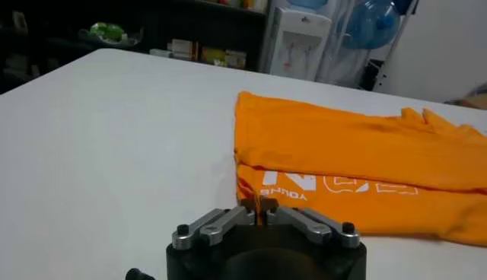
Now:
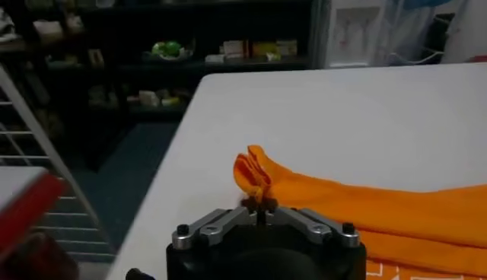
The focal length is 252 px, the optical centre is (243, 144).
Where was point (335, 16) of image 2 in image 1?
[281, 37]
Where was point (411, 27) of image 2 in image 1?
[350, 66]
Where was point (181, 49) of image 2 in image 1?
[123, 35]
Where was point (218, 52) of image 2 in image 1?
[165, 48]
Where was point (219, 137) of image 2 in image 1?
[65, 104]
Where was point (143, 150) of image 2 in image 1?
hidden
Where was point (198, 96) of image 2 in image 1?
[77, 63]
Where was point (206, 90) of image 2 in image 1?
[92, 61]
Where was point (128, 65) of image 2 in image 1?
[60, 39]
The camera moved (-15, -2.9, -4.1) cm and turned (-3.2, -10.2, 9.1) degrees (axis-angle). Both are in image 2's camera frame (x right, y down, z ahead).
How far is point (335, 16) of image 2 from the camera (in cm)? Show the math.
In image 1: (281, 37)
Lens distortion: small
Without the rotation = (281, 37) rotated by (3.2, 10.2, -9.1) degrees = (310, 7)
Disparity in x = 310 - 335 = -25 px
Pixels from centre = 310 - 243 = 67 px
Depth = (focal length * move right - pixels from centre * move ahead) / disparity = (252 * (-15) - 67 * (-4.1)) / (-25) = (-3780 - (-274.7)) / (-25) = -3505.3 / (-25) = 140.2 cm
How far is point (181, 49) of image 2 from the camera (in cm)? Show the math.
In image 1: (123, 35)
Lens distortion: small
Without the rotation = (123, 35) rotated by (3.2, 10.2, -9.1) degrees = (156, 42)
Disparity in x = 156 - 181 = -25 px
Pixels from centre = 156 - 243 = -87 px
Depth = (focal length * move right - pixels from centre * move ahead) / disparity = (252 * (-15) - (-87) * (-4.1)) / (-25) = (-3780 - 356.7) / (-25) = -4136.7 / (-25) = 165.5 cm
